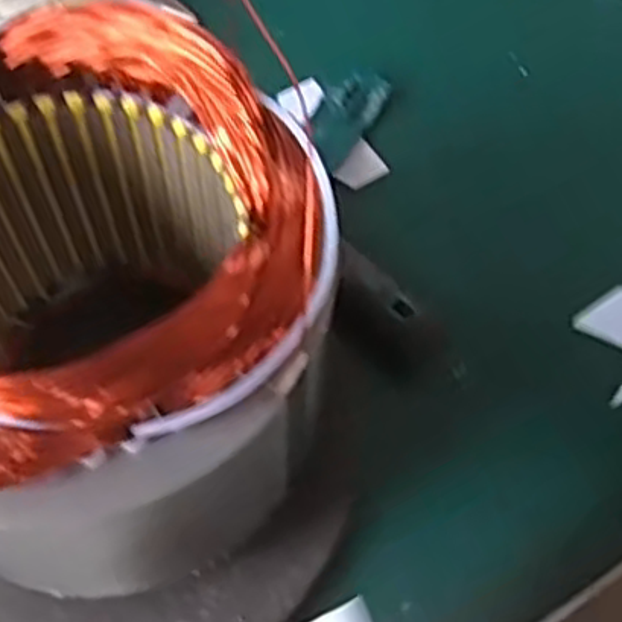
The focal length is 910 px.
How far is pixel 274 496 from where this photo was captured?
0.330 metres

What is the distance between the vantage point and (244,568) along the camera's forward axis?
1.172 feet

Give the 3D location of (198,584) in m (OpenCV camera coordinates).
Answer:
(-0.042, 0.102, 0.356)

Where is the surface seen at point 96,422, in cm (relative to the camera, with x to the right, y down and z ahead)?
(-5.4, 2.7, 23.5)

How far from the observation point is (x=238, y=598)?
0.352 metres

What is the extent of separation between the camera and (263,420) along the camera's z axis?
0.824 ft

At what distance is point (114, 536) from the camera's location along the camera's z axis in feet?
1.005

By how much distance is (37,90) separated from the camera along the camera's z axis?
290 mm

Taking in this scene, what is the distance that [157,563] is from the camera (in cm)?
31.6

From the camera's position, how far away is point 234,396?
24.7 centimetres

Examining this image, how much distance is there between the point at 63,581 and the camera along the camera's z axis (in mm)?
318
